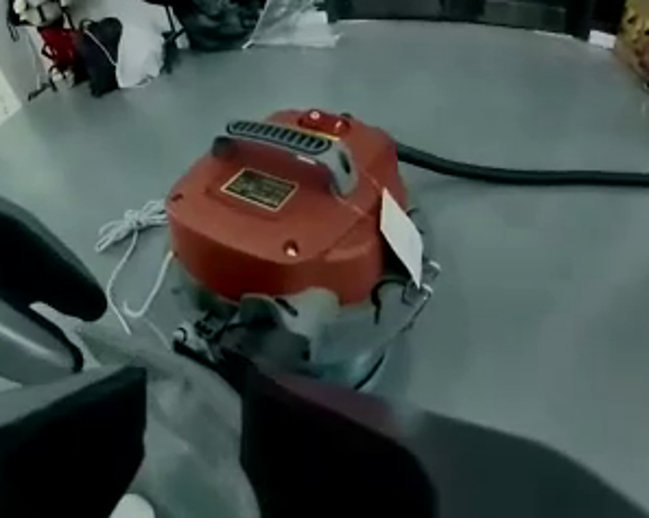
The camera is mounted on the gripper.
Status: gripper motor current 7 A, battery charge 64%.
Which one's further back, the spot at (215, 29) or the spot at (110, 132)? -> the spot at (215, 29)
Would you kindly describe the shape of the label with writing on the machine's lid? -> The label is a flat rectangle.
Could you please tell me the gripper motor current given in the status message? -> 7 A
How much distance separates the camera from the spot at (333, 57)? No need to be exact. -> 1.5 meters
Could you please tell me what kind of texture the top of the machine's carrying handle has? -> Ridged, with parallel grooves
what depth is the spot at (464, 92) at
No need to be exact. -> 1.3 meters
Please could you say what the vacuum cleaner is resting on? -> The grey floor
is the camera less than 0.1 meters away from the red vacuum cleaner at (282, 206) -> no
